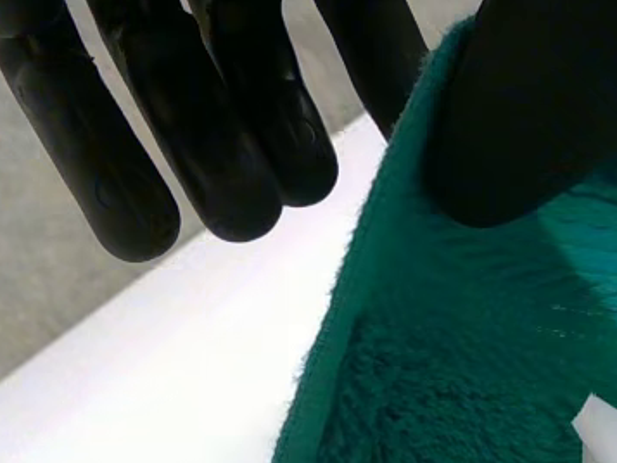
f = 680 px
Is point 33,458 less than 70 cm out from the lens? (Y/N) Y.
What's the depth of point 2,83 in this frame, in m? 0.576 m.
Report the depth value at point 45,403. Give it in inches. 20.2 in.
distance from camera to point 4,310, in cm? 60.4 cm.
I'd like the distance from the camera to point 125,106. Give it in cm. 62.2 cm.
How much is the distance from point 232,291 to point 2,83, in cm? 27.3 cm.
